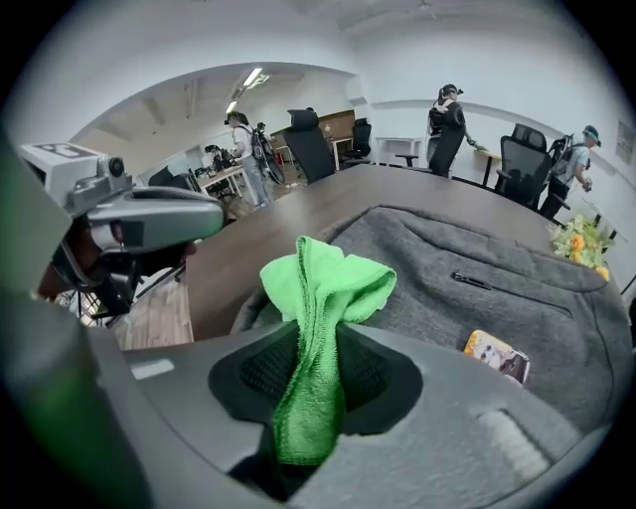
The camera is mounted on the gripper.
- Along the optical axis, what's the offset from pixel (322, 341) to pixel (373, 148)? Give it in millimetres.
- Around 2711 millimetres deeper.
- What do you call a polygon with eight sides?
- An octagon
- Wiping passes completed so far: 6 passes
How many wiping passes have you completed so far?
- 6 passes
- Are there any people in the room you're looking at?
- Yes, there are people in the background.
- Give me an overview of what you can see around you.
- I'm at a dark table in a bright room with white walls, and a green cloth is held in the gripper in front of me. A grey fabric bag lies on the table, with some yellow and white flowers near its far right side. Further back there are black office chairs and a few people wearing caps or headgear.
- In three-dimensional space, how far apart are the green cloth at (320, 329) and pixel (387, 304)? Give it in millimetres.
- Straight line: 80 millimetres.
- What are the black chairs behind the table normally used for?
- Sitting at a desk or table
